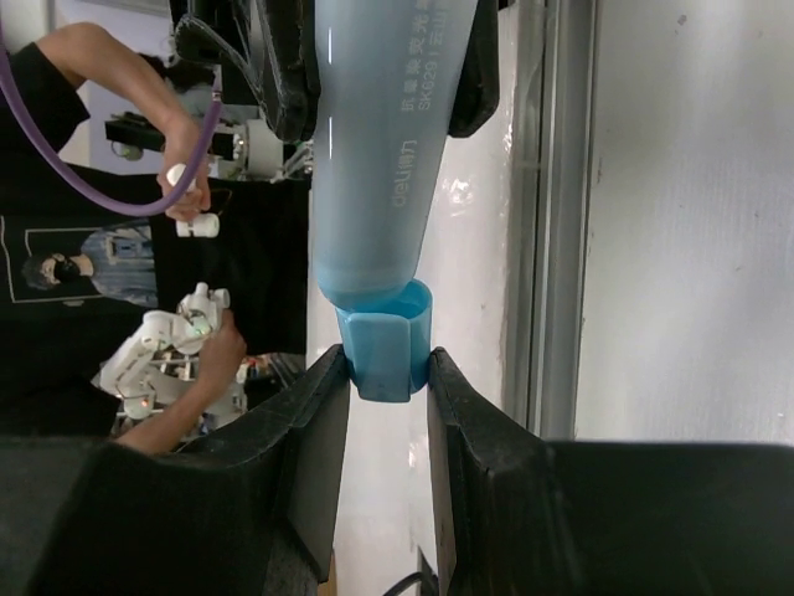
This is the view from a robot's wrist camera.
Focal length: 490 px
Do you know how wide the blue cap is?
=> Approx. 2.3 centimeters
please estimate depth for the blue cap
=> Approx. 12.7 centimeters
